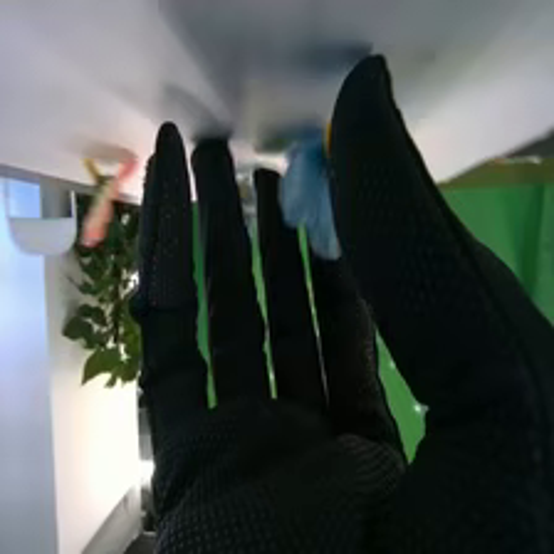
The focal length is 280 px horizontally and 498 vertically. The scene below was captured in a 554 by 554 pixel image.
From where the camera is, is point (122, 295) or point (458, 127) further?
point (122, 295)

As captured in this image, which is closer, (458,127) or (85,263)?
(458,127)

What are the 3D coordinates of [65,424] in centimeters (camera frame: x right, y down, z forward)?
(-191.8, 75.2, 247.9)

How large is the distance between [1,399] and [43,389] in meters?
0.341

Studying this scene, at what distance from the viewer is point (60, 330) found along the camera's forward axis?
2469 millimetres

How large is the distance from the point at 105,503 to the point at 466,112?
141.81 inches

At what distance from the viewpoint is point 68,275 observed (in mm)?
2547

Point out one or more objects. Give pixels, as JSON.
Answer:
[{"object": "blue flower", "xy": [310, 199]}]

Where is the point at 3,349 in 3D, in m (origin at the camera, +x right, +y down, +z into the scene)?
(-2.314, 0.354, 2.328)

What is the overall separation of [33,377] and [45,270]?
0.514 meters

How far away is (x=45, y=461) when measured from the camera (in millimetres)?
2356

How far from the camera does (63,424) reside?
8.043ft

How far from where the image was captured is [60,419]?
2436 millimetres

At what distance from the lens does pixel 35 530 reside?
2374 millimetres

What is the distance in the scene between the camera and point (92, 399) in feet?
9.095

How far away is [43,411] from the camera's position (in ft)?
7.706

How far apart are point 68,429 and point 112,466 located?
63.2 centimetres
